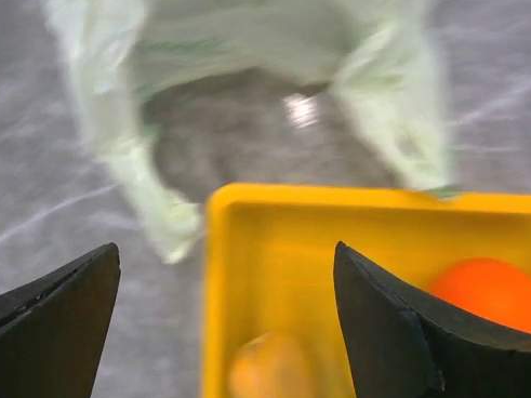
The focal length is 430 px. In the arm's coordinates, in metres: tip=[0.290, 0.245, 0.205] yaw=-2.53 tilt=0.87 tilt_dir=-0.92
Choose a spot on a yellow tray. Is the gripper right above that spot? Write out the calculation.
Yellow tray: at (275, 236)
Going straight down, the gripper lands at: (244, 224)
Offset right in the picture ≈ 0.024 m
Offset up in the picture ≈ -0.009 m
Picture right, in the arm's axes = (cos(yaw), sin(yaw)) = (cos(-2.53), sin(-2.53)) = (-0.819, -0.574)
Picture up, in the arm's axes = (-sin(yaw), cos(yaw)) = (0.574, -0.819)
Move = offset right × picture right + offset up × picture up = 0.024 × (-0.819, -0.574) + (-0.009) × (0.574, -0.819) = (-0.025, -0.006) m
New position = tip + move = (0.290, 0.245) + (-0.025, -0.006) = (0.265, 0.239) m
Length of the move = √((-0.025)² + (-0.006)²) = 0.026 m
Lined up (within 0.02 m)? 0.026 ≥ 0.02, so no
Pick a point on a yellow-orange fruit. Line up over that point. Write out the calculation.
Yellow-orange fruit: at (271, 372)
Going straight down, the gripper lands at: (244, 224)
Offset right in the picture ≈ 0.020 m
Offset up in the picture ≈ -0.096 m
Picture right, in the arm's axes = (cos(yaw), sin(yaw)) = (cos(-2.53), sin(-2.53)) = (-0.819, -0.574)
Picture up, in the arm's axes = (-sin(yaw), cos(yaw)) = (0.574, -0.819)
Move = offset right × picture right + offset up × picture up = 0.020 × (-0.819, -0.574) + (-0.096) × (0.574, -0.819) = (-0.071, 0.067) m
New position = tip + move = (0.290, 0.245) + (-0.071, 0.067) = (0.219, 0.312) m
Length of the move = √((-0.071)² + 0.067²) = 0.098 m
Already lined up (within 0.02 m)? 0.098 ≥ 0.02, so no
